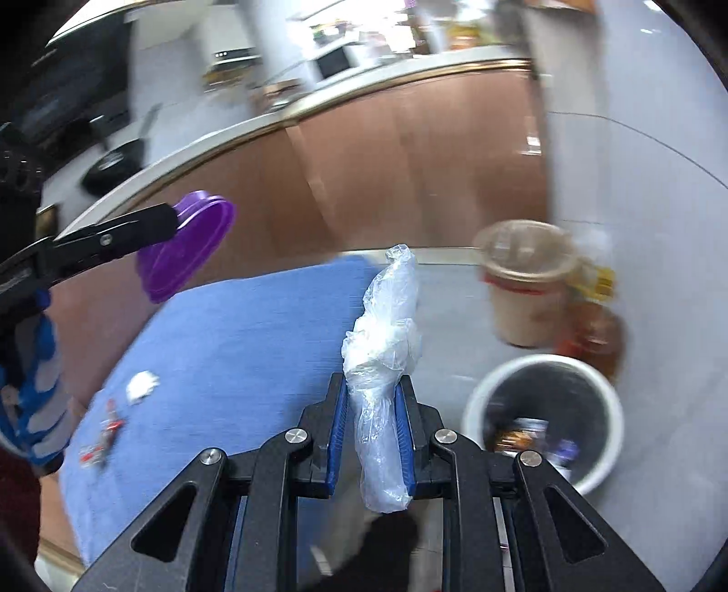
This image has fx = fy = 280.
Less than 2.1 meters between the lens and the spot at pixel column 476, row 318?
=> Yes.
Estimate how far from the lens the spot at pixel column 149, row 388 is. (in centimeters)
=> 33.5
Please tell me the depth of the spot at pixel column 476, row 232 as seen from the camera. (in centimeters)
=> 95.6
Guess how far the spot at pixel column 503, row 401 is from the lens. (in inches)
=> 16.9
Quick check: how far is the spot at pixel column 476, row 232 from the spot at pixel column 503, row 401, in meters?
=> 0.707
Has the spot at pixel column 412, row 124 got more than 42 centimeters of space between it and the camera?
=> Yes.
